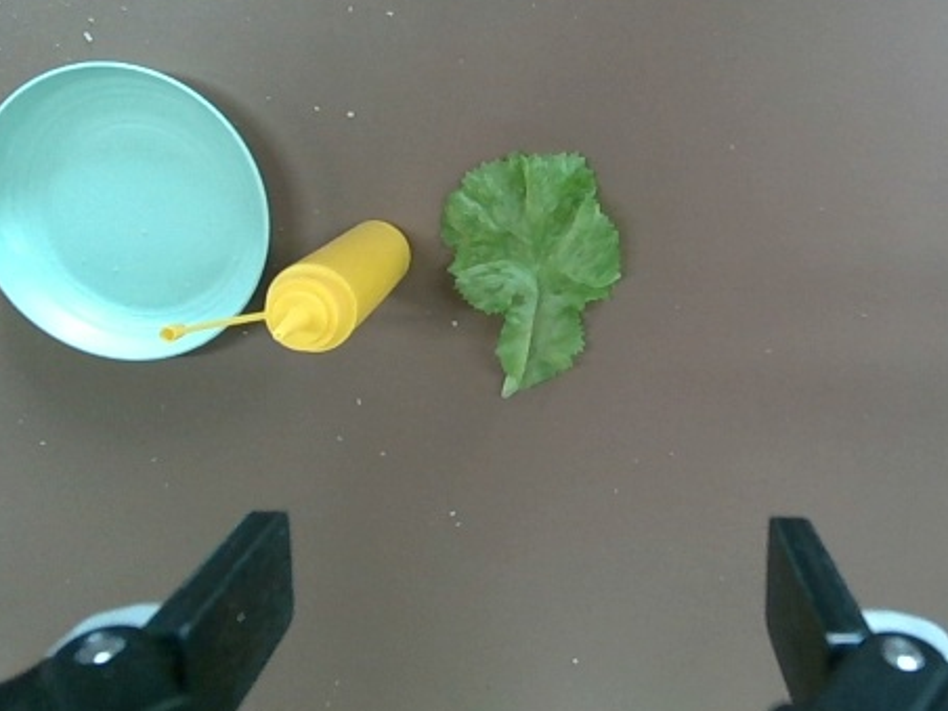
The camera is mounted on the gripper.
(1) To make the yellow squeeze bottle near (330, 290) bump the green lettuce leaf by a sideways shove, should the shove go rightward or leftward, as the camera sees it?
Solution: Rightward
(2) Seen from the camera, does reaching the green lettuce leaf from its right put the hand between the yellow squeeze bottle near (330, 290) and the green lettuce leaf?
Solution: No
